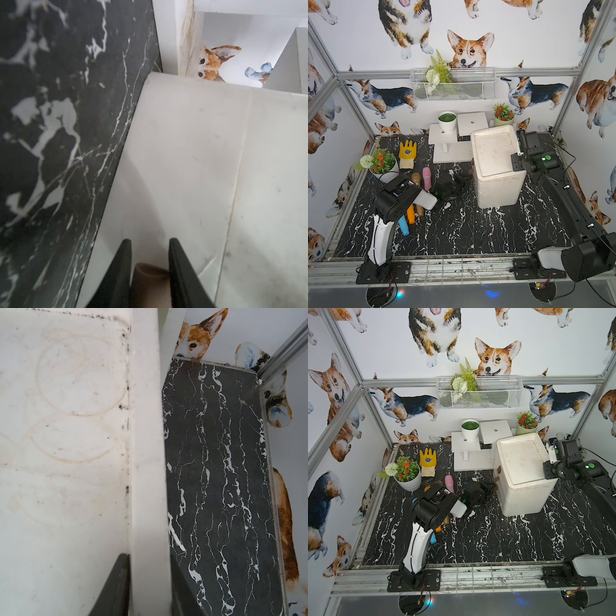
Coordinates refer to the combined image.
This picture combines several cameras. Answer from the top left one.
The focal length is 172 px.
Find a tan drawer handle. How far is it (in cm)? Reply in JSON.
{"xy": [150, 277], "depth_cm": 8.2}
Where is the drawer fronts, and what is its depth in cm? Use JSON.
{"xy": [177, 160], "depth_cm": 11.2}
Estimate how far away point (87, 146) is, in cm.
8.2
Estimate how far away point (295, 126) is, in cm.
10.1
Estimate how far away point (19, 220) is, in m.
0.056
